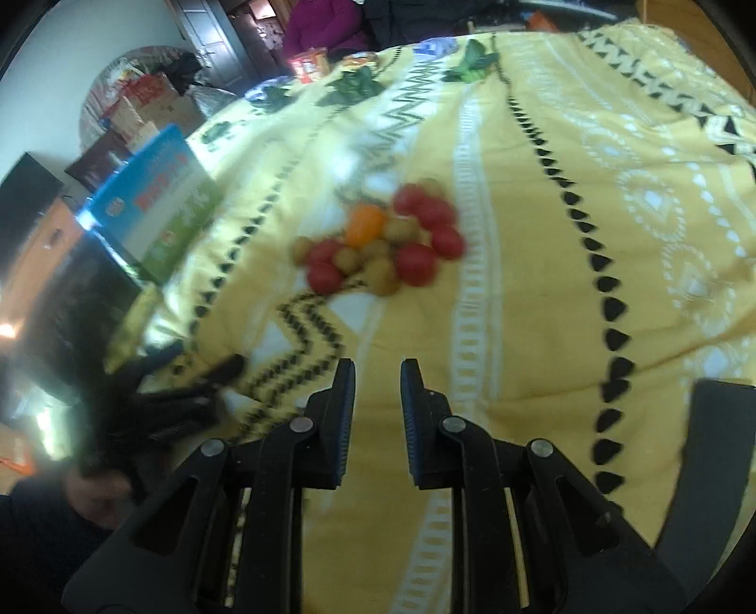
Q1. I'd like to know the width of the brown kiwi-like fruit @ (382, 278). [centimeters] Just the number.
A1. 2.2

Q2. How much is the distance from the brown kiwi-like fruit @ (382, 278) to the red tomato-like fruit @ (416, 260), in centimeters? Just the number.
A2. 2.6

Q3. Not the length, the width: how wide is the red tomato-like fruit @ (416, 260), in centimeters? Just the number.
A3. 2.7

